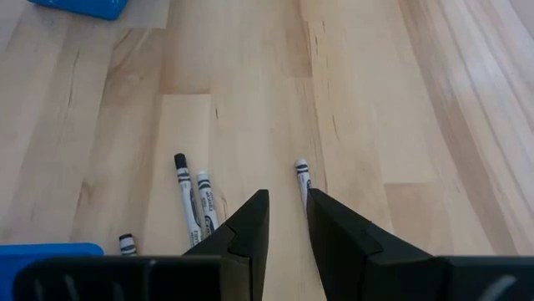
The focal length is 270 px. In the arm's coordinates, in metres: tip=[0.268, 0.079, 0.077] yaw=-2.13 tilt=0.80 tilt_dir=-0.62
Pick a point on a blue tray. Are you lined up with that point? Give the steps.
Blue tray: at (19, 255)
Going straight down, the gripper lands at: (272, 232)
Gap right in the picture ≈ -0.127 m
Gap up in the picture ≈ -0.020 m
Picture right, in the arm's axes = (cos(yaw), sin(yaw)) = (cos(-2.13), sin(-2.13)) = (-0.531, -0.848)
Picture up, in the arm's axes = (-sin(yaw), cos(yaw)) = (0.848, -0.531)
Move = gap right × picture right + gap up × picture up = -0.127 × (-0.531, -0.848) + (-0.020) × (0.848, -0.531) = (0.050, 0.118) m
New position = tip + move = (0.268, 0.079) + (0.050, 0.118) = (0.318, 0.197) m
Distance to move = √(0.050² + 0.118²) = 0.128 m
Lined up (within 0.02 m)? 0.128 ≥ 0.02, so no
